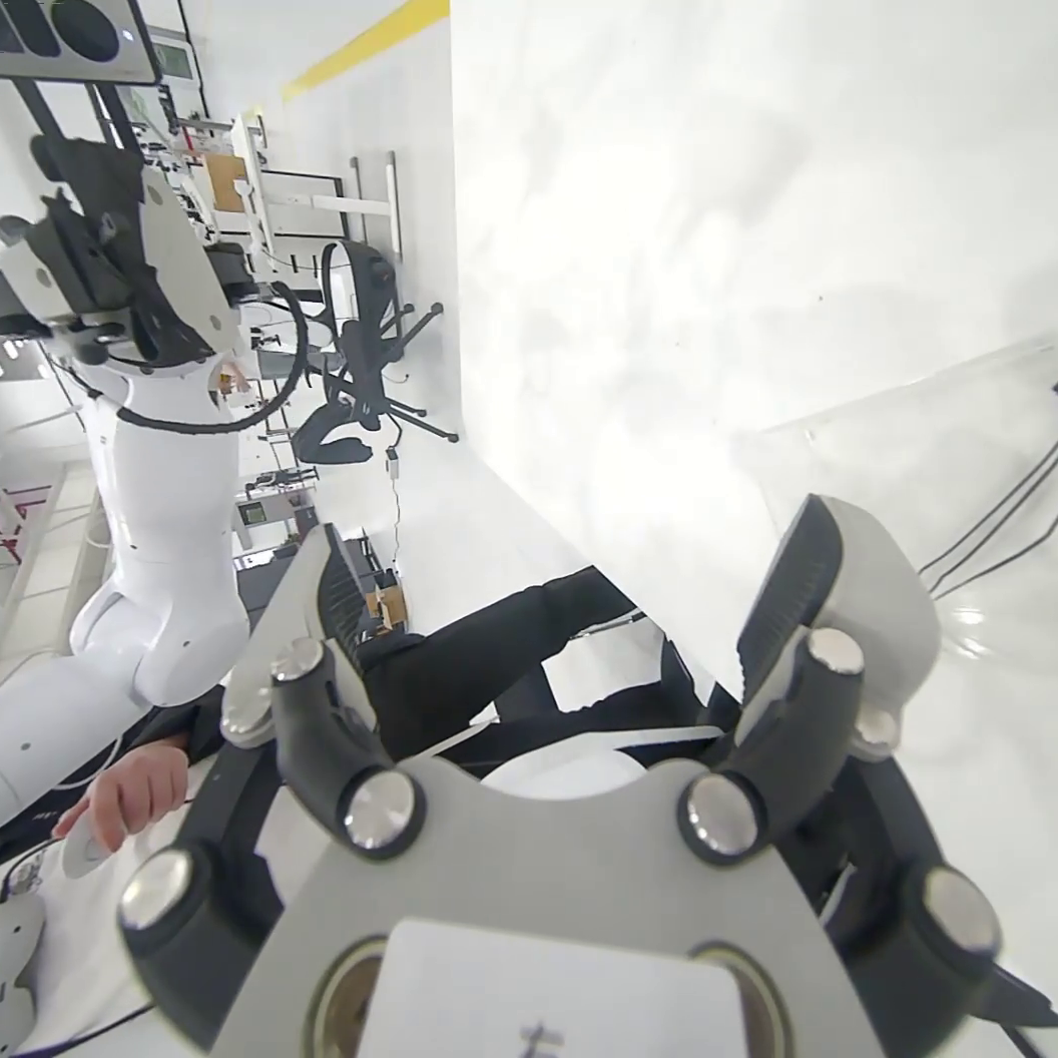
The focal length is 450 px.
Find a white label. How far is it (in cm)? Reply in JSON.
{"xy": [457, 990], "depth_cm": 4.5}
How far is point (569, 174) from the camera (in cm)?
28.5
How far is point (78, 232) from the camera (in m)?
0.13
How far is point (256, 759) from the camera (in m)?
0.07
